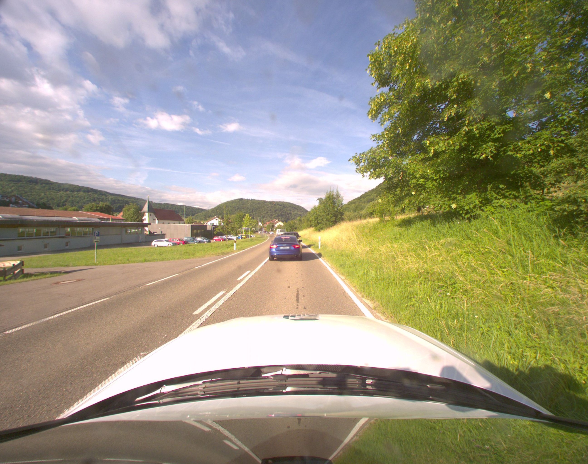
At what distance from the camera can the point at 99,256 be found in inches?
1000

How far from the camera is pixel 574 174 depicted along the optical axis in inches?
178

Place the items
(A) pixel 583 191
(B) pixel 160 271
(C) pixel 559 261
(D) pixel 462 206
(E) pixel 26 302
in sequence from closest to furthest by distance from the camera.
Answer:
(A) pixel 583 191 → (C) pixel 559 261 → (E) pixel 26 302 → (D) pixel 462 206 → (B) pixel 160 271

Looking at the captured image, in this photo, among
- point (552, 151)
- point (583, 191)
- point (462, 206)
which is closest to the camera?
point (583, 191)

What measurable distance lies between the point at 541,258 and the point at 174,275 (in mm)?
10191

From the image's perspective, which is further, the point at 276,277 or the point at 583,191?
the point at 276,277

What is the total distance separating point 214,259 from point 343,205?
32.7m

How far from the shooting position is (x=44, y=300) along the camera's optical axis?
17.8ft

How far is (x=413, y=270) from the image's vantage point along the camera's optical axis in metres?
6.05

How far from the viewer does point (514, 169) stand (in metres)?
8.55

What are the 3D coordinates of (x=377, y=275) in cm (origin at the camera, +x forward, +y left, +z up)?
(624, -226, -126)

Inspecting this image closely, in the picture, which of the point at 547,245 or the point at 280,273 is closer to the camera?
the point at 547,245

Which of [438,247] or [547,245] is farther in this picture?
[438,247]

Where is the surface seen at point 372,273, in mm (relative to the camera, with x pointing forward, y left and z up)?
(6278, -2116, -1218)

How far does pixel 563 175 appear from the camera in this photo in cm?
465

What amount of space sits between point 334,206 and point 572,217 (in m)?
35.4

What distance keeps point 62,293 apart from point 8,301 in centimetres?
96

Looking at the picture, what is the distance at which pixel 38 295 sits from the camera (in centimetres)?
613

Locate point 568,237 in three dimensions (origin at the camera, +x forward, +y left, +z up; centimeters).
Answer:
(483, -593, -15)

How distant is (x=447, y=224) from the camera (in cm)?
860

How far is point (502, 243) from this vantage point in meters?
5.64

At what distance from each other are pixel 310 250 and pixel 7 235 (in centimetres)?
4424

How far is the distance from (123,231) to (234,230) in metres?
28.8
